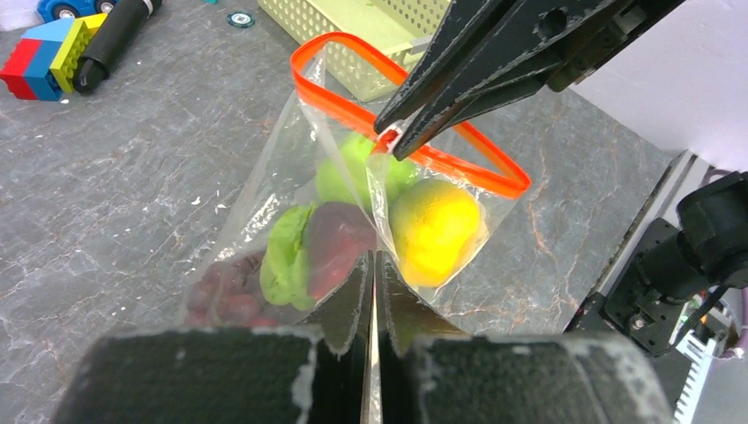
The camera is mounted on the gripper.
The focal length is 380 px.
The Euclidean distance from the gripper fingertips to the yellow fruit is 72 mm.
